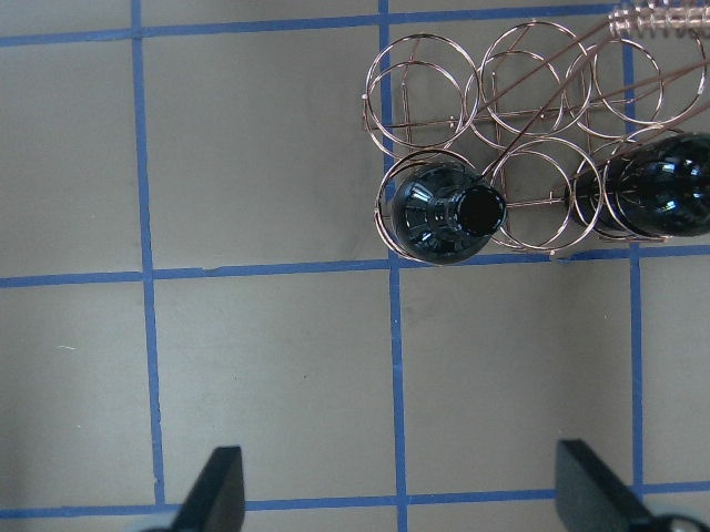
(1) What is the projected distance from the fingertips to the wine basket at (516, 167) along the approach direction?
Solution: 0.355 metres
(2) To point the jaws dead-on at the wine basket at (516, 167), how much should they move horizontally and vertically in the gripper's frame?
Solution: 0.143 metres to the right, then 0.122 metres up
